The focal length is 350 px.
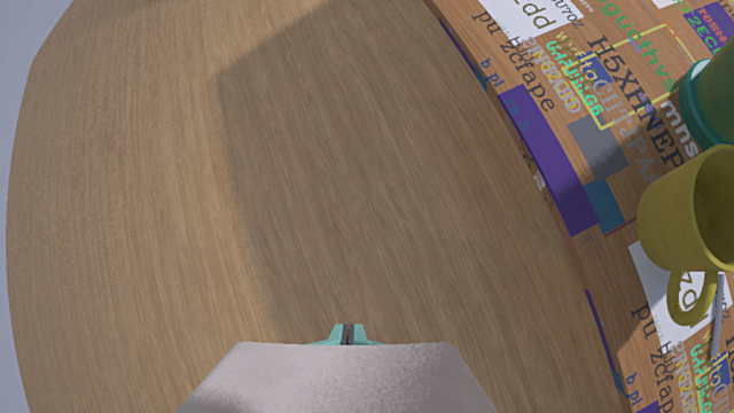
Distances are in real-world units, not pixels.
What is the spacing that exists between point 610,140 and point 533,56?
0.095 metres

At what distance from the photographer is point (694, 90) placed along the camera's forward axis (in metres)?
0.182

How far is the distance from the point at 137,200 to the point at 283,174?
823 mm

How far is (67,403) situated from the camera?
145.5 centimetres

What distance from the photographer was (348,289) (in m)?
0.946

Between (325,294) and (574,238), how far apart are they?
82.2 cm

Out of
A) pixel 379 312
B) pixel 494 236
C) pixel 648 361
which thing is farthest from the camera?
pixel 379 312

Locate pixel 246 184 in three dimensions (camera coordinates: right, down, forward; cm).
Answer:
(-40.7, -7.5, 112.5)

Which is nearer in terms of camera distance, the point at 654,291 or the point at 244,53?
the point at 654,291

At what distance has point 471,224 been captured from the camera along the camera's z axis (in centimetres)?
86.4

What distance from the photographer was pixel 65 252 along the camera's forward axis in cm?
157.9

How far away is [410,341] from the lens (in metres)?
0.865

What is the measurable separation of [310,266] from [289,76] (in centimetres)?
65.6

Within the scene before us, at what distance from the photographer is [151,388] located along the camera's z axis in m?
1.160

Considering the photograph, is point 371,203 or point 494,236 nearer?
point 494,236

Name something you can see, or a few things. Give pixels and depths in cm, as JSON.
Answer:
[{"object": "mug", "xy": [678, 230], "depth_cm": 14.6}]

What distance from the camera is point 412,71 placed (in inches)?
38.92

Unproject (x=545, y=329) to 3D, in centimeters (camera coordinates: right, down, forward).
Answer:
(44.5, 30.8, 75.5)
